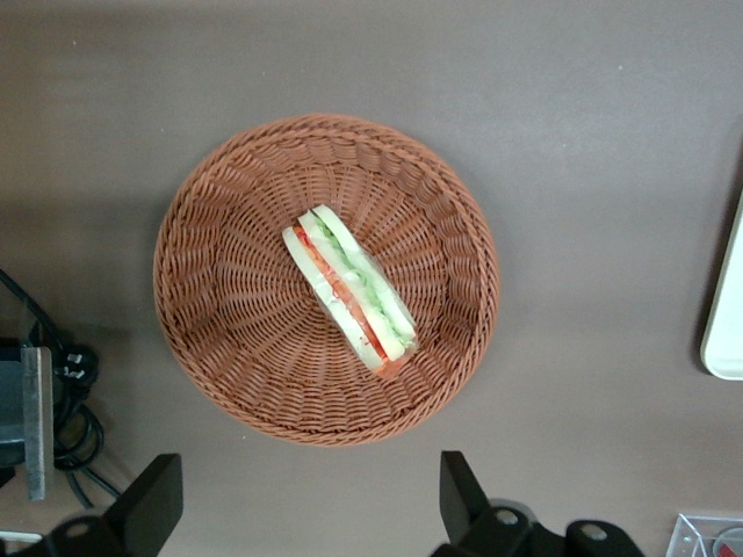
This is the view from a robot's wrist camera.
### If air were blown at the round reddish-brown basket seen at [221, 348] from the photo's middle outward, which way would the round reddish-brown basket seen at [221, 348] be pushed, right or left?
Left

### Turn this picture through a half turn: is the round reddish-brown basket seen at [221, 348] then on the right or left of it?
Right

